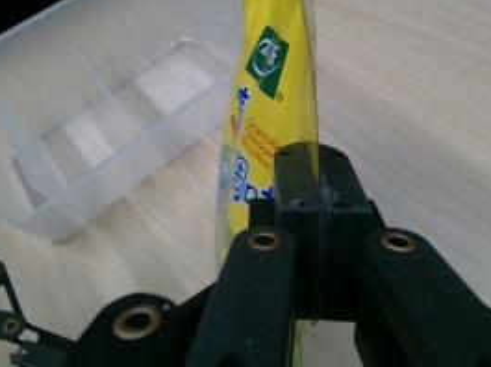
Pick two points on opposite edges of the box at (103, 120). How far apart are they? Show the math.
Physical size ≈ 16.4 cm
Opposite edges: (42, 11), (138, 181)
Size in the image = √((138 − 42)² + (181 − 11)²) = 195 px
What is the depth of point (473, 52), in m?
0.346
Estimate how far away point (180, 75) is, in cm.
39.4
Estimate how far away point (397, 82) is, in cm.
34.1
